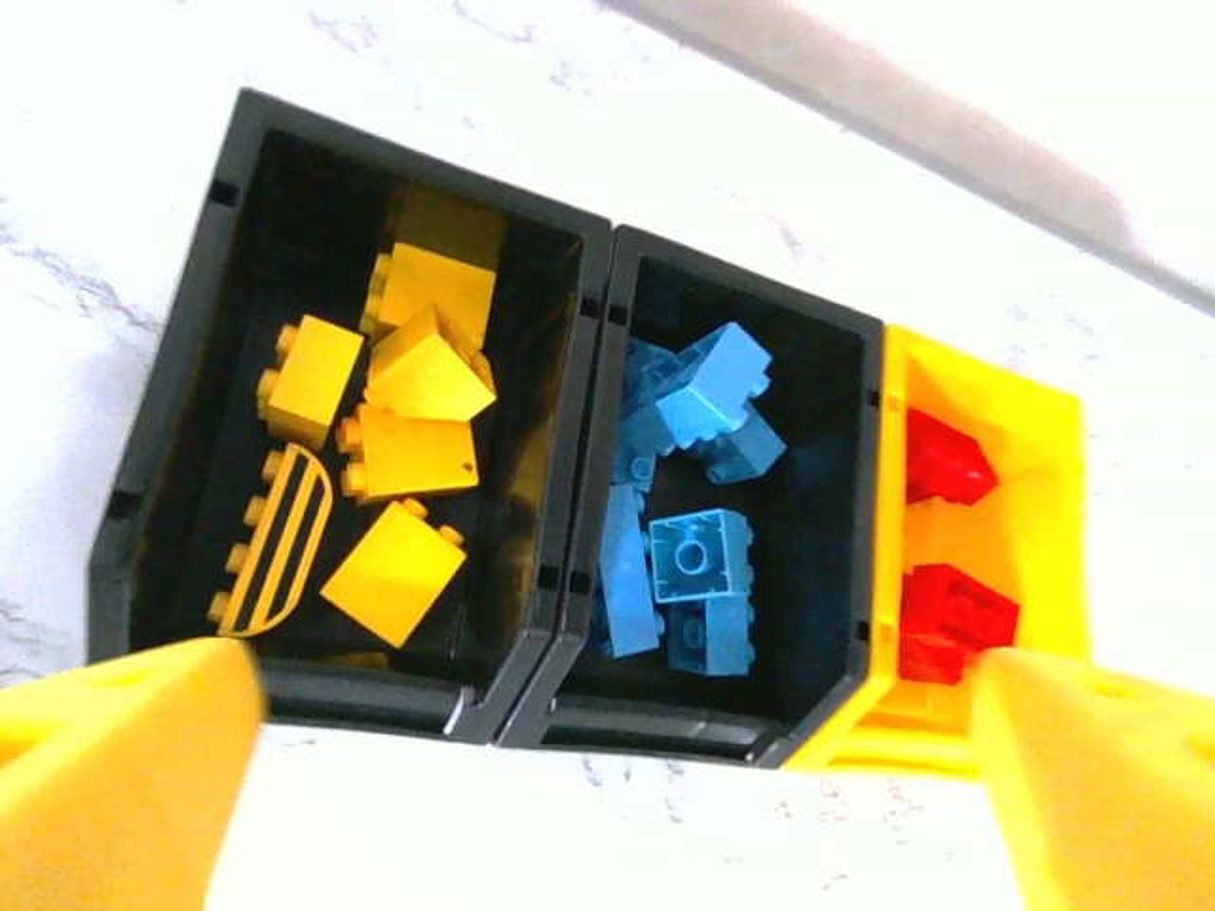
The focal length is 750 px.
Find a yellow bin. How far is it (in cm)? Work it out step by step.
Position in the image: (1045, 494)
Edge pixels: (924, 769), (1015, 373)
Apparent span = sqrt((1015 - 924)^2 + (769 - 373)^2) = 406 px
Physical span: about 17.7 cm
Distance from the camera = focal length * physical span / apparent span = 750 * 17.7 / 406 = 32.7 cm
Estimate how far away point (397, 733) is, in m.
0.24
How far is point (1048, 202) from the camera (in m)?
0.48
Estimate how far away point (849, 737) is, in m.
0.29
